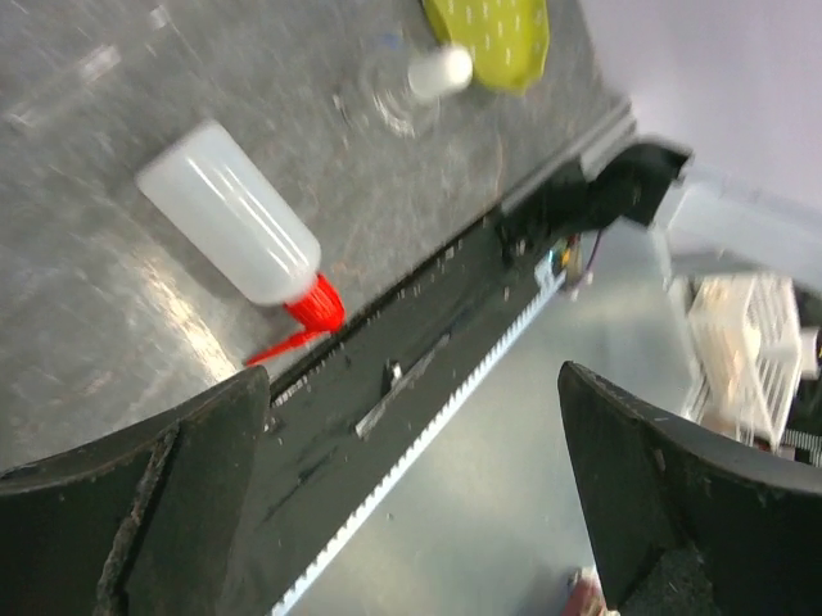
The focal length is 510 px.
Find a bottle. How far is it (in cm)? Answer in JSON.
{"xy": [203, 182], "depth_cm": 27.7}
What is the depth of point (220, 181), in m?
0.282
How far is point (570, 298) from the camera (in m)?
0.629
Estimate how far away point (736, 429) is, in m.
0.959
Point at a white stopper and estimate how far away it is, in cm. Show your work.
Pixel: (441, 73)
Opposite edges: (410, 84), (471, 61)
Apparent size = sqrt((471 - 410)**2 + (84 - 61)**2) = 65 px
Real size ~ 4.5 cm
Depth = focal length * real size / apparent size = 510 * 4.5 / 65 = 35.3 cm
